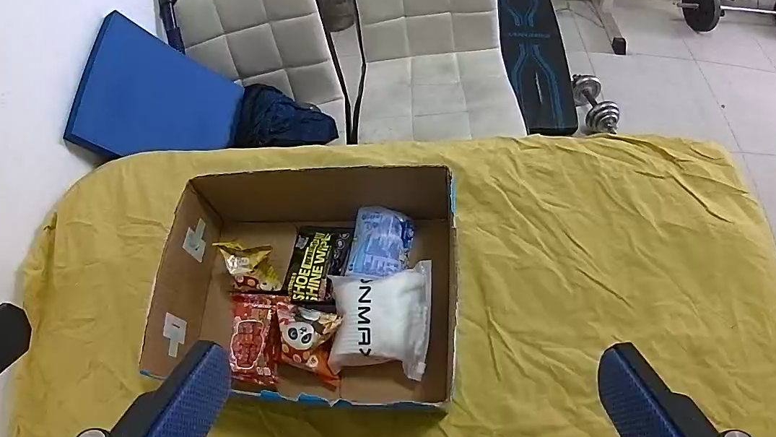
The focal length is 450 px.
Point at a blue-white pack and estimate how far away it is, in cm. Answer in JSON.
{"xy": [380, 243], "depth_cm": 51.0}
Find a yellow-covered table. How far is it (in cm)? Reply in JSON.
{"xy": [597, 277], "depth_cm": 51.0}
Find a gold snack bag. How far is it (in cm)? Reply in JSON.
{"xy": [248, 266], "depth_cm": 49.7}
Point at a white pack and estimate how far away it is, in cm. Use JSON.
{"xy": [384, 321], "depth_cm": 44.4}
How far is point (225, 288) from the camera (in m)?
0.545
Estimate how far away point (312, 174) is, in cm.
50.2
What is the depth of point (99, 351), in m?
0.505
